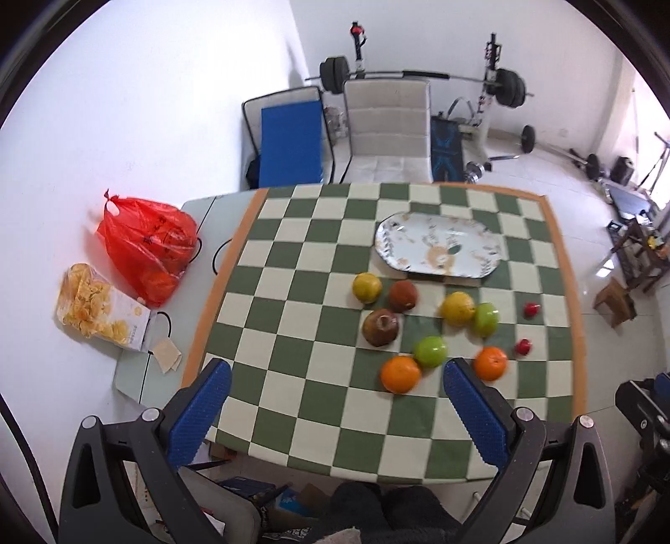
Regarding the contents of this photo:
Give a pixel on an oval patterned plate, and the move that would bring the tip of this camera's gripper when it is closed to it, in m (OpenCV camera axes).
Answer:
[440,245], offset (0.224, -0.118, 0.389)

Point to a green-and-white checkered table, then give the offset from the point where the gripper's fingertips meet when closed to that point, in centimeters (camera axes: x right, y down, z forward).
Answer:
(293,377), offset (-7.9, 13.8, 31.9)

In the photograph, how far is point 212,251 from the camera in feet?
2.098

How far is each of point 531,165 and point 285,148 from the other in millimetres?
2093

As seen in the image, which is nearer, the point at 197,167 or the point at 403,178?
the point at 197,167

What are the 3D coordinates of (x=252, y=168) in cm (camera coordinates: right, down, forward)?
(-42.9, -58.8, 116.9)

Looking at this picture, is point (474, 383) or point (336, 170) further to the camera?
point (336, 170)

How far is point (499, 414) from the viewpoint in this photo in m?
0.069

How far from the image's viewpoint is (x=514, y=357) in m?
0.388

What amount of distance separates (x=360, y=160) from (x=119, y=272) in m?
1.144

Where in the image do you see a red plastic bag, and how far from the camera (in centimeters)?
[147, 247], 49.8 centimeters

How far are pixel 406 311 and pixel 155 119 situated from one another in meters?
0.976

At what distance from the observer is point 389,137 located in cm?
107.9

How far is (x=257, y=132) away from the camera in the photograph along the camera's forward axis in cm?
110.9

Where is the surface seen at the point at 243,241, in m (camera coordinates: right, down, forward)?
(-0.241, -0.110, 0.631)

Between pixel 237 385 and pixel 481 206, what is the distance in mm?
705

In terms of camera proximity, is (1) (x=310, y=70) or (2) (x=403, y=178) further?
(1) (x=310, y=70)

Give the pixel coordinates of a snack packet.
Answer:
(101, 310)

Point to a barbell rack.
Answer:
(494, 84)

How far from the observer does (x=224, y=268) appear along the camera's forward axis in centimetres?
60.2

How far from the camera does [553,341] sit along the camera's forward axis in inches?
14.90

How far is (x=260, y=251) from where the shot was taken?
0.605 meters
